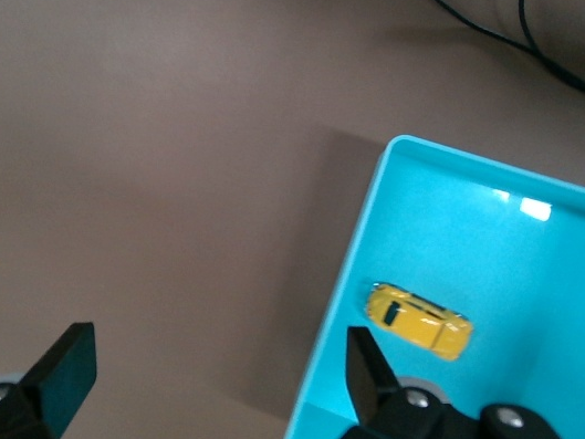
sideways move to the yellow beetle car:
right: 0.192 m
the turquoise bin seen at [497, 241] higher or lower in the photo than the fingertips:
higher
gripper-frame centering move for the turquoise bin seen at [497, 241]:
right: 0.267 m, down: 0.037 m
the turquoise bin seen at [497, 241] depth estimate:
0.441 m
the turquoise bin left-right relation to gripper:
right
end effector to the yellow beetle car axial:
0.250 m
